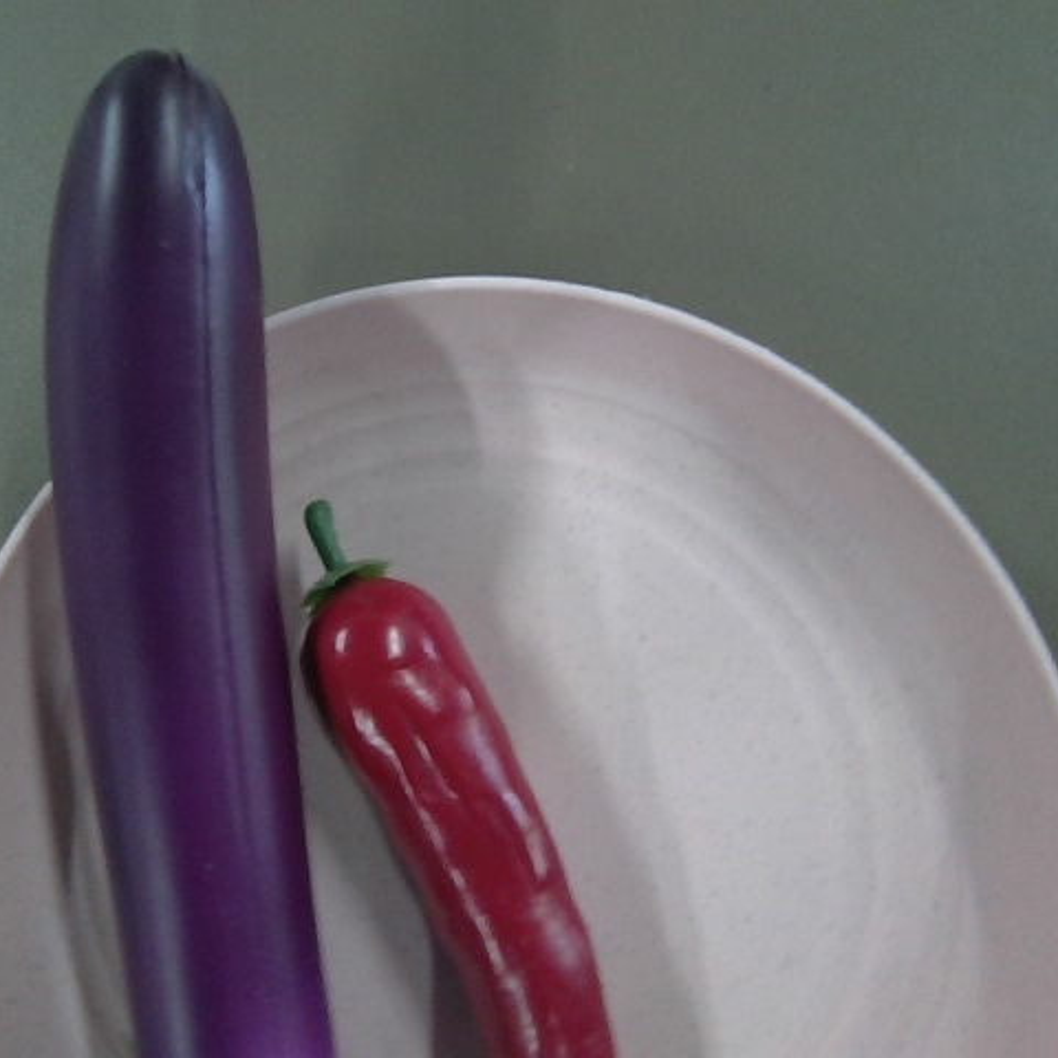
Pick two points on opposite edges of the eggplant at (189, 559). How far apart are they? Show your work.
Real span: about 3.8 cm
Endpoints: (62, 571), (275, 551)
Span in pixels = sqrt((275 - 62)^2 + (571 - 551)^2) = 214 px
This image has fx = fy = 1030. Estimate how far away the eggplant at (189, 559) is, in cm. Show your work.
Depth = focal length * real span / span in pixels = 1030 * 3.8 / 214 = 18.3 cm
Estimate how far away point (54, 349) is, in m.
0.18
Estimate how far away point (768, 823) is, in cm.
21.1
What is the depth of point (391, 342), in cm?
22.1
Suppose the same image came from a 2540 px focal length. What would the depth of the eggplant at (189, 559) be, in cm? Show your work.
Depth = focal length * real span / span in pixels = 2540 * 3.8 / 214 = 45.1 cm
